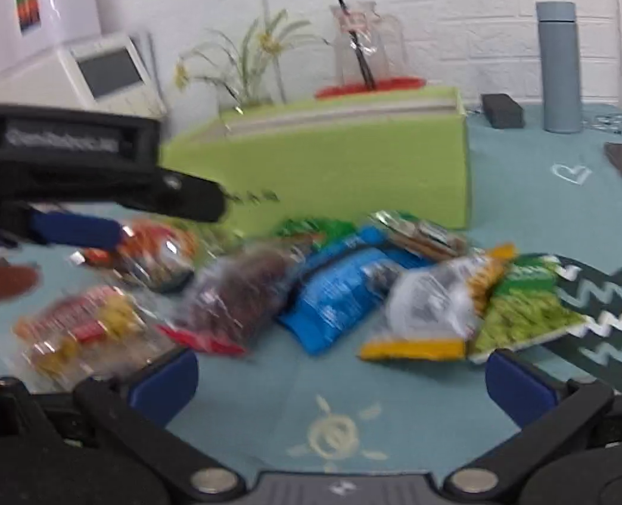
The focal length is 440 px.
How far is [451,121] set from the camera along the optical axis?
0.953 feet

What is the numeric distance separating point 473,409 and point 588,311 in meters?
0.099

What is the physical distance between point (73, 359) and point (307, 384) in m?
0.146

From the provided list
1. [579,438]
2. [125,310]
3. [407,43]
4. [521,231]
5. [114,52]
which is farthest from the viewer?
[114,52]

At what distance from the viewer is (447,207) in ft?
1.062

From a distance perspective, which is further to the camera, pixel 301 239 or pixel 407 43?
pixel 407 43

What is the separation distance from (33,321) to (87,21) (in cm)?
78.5

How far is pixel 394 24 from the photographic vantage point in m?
0.651

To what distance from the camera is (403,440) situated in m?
0.178

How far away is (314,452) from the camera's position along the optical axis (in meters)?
0.182

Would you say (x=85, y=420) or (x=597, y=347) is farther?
(x=597, y=347)

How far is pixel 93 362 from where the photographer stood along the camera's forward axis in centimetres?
22.9

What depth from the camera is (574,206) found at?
329 millimetres

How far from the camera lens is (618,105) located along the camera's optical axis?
65.1cm

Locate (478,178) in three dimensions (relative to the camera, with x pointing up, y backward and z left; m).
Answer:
(0.075, -0.424, -0.169)

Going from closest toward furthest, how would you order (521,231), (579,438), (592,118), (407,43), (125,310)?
(579,438) → (125,310) → (521,231) → (592,118) → (407,43)

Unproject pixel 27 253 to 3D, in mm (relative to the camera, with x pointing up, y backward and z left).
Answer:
(-3, -497, 374)

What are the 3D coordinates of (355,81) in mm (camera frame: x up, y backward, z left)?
(296, -729, -75)

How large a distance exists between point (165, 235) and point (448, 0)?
0.660 m

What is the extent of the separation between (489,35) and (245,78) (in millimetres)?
443

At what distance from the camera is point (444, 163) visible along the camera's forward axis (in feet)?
1.009

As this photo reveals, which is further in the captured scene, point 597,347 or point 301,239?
point 301,239

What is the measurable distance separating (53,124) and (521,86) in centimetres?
79.7
